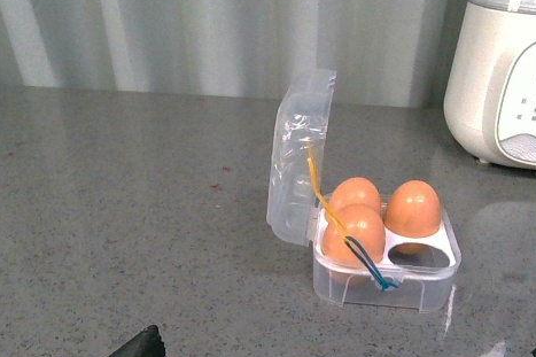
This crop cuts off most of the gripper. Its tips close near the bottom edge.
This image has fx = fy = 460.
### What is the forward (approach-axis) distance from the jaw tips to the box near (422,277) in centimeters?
About 16.6 cm.

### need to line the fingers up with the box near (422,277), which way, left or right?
Right.

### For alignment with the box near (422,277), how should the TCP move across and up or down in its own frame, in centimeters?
6.4 cm to the right, then 9.4 cm down.

